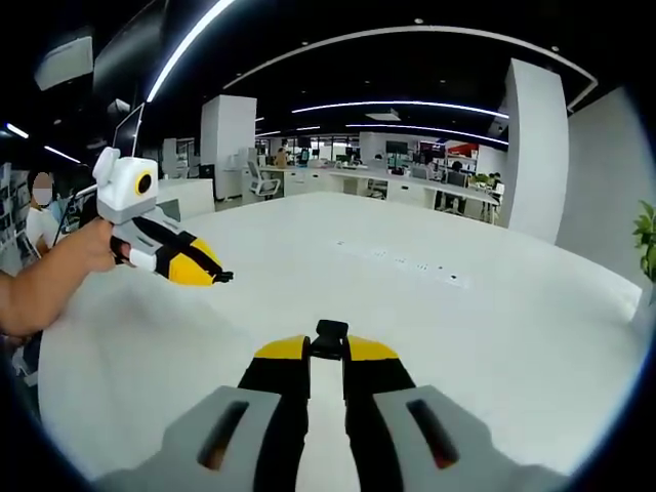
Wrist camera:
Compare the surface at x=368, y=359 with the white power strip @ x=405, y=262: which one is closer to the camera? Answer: The surface at x=368, y=359 is closer.
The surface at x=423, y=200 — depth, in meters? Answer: Depth: 2.059 meters.
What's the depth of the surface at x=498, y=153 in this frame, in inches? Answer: The camera is 151.7 inches from the surface at x=498, y=153.
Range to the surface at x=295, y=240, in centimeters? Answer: About 45.8 centimeters from the camera.
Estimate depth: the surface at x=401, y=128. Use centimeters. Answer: Somewhere near 466.1 centimeters.
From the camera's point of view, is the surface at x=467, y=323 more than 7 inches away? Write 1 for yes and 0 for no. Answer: 1
